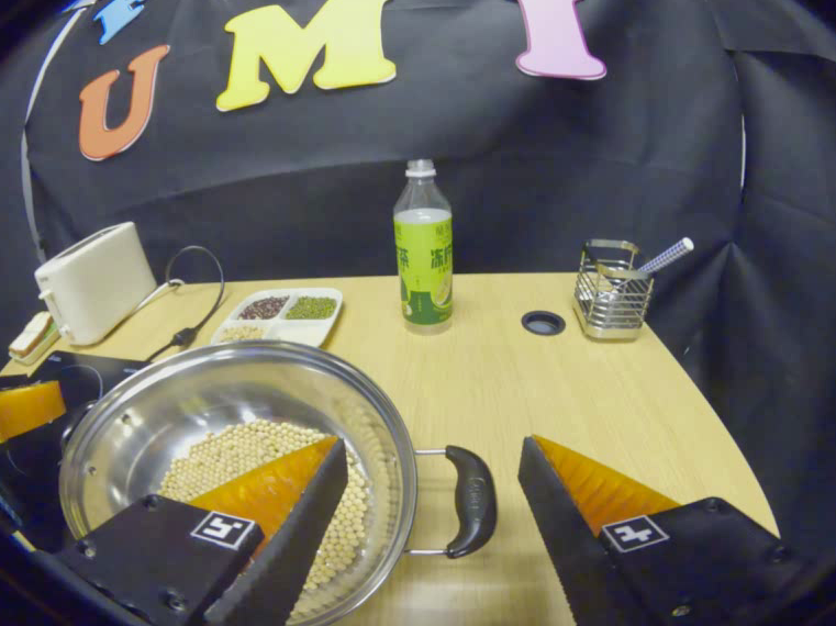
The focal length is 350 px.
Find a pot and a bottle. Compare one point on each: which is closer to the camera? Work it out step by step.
Pot: at (242, 381), depth ≈ 26.0 cm
Bottle: at (423, 209), depth ≈ 33.8 cm
Comparison: 26.0 < 33.8
Answer: pot
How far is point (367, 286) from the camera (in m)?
0.516
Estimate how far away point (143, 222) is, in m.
0.566
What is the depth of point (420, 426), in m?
0.285
